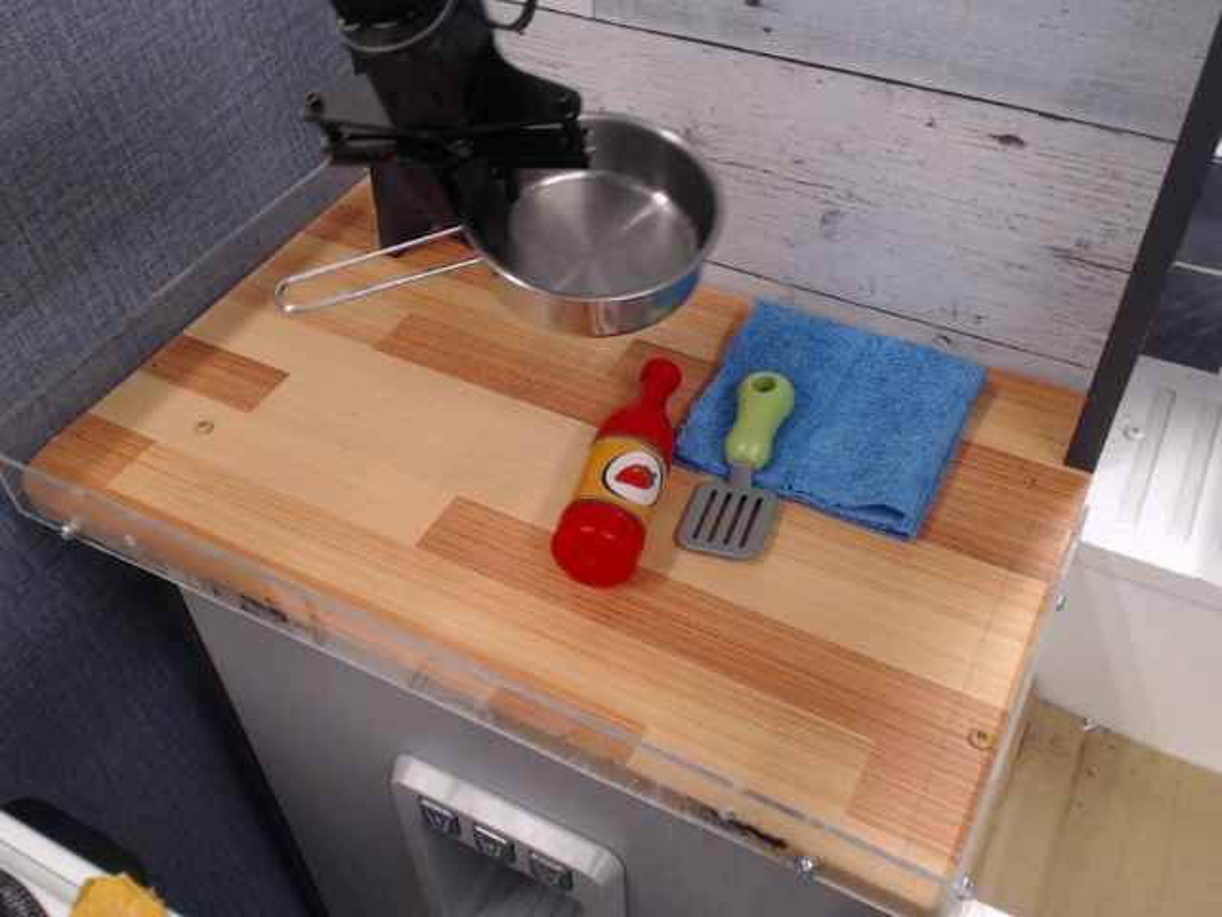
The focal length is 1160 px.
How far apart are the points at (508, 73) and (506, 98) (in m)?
0.01
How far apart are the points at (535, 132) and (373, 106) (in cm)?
5.9
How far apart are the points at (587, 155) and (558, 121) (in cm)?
2.4
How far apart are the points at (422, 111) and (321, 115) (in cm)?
4.5
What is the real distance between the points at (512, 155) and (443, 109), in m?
0.04
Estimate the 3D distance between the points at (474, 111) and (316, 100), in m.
0.06
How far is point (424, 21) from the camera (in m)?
0.36
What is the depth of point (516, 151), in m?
0.42
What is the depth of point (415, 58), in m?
0.36
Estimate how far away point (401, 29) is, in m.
0.36
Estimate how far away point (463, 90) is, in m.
0.40
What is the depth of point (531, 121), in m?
0.40
